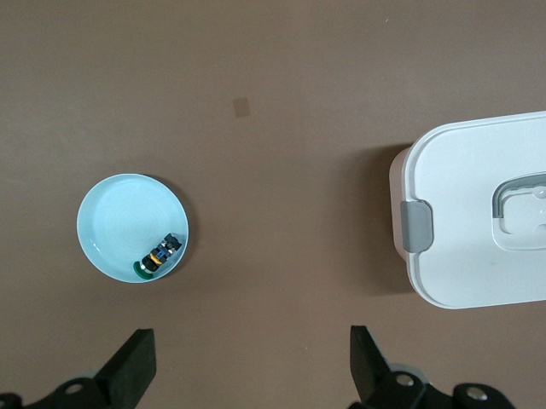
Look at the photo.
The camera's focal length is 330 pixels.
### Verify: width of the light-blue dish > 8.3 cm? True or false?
true

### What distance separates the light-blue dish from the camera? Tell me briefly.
It's about 55.6 cm away.

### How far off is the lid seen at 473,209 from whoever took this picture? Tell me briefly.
40.3 cm.

